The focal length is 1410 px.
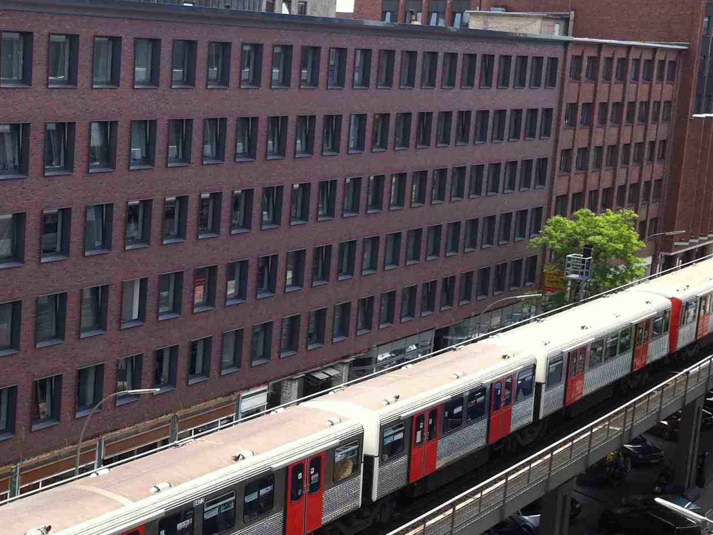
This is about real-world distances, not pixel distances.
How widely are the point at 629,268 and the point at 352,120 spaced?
69.9 ft

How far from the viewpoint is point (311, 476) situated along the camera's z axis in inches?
1418

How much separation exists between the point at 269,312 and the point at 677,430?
18881 mm

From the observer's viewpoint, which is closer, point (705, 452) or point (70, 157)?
point (70, 157)

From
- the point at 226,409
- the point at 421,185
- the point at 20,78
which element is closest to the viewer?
the point at 20,78

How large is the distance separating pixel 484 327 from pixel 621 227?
905 cm

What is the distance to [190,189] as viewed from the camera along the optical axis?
181 feet

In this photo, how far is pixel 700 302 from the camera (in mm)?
65402

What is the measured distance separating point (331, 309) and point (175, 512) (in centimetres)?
3529

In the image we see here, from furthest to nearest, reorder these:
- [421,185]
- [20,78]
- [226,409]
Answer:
1. [421,185]
2. [226,409]
3. [20,78]

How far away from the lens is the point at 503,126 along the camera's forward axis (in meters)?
78.3

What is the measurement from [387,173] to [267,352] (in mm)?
11917

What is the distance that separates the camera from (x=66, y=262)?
49.6 m

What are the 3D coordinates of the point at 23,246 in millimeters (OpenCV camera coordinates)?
(-11437, -731, 47861)

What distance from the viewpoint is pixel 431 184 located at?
7225 centimetres

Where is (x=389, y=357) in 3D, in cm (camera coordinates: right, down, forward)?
(162, 445, 7049)

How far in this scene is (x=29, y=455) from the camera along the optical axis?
49.2 meters

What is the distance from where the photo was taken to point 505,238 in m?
80.5

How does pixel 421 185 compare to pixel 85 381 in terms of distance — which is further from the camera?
pixel 421 185

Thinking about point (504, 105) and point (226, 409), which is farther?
point (504, 105)

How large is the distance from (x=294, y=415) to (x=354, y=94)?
97.0ft

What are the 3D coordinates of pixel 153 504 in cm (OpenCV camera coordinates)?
(-436, 510, 3000)

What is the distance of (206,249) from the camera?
186 ft
